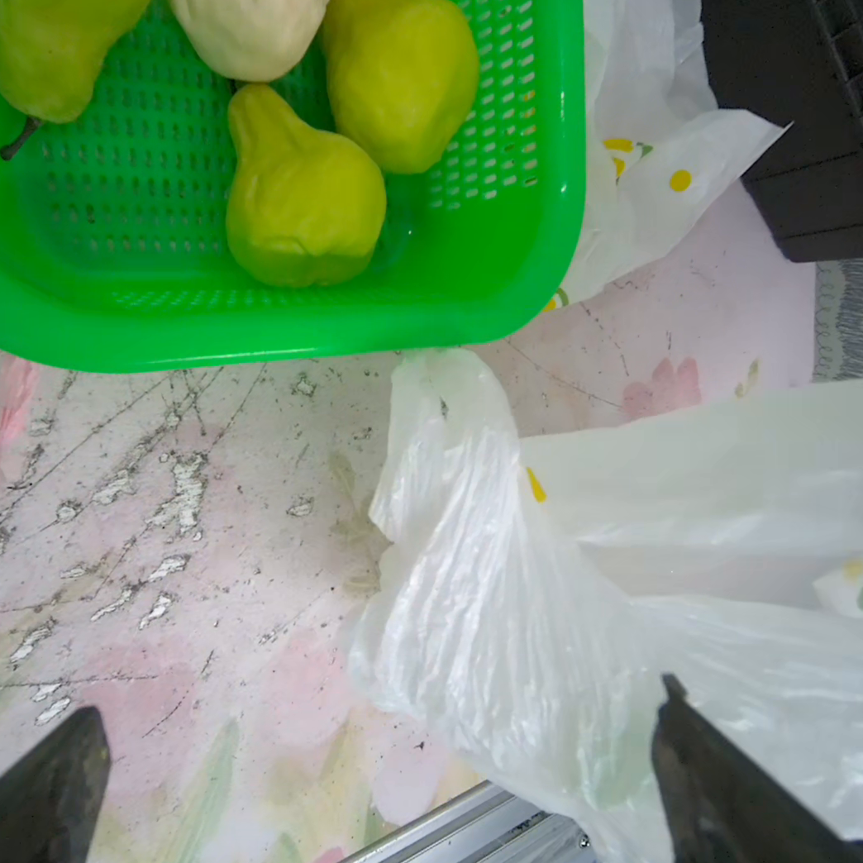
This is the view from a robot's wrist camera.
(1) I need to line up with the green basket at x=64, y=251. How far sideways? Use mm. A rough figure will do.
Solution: left 137 mm
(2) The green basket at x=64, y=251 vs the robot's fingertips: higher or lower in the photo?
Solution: higher
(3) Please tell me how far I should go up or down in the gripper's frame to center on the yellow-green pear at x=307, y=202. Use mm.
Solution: up 60 mm
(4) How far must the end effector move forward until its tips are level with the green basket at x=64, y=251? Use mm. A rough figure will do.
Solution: 184 mm
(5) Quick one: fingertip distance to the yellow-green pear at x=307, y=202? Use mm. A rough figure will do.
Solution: 190 mm
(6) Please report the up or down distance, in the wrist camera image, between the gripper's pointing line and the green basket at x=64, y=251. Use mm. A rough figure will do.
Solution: up 41 mm
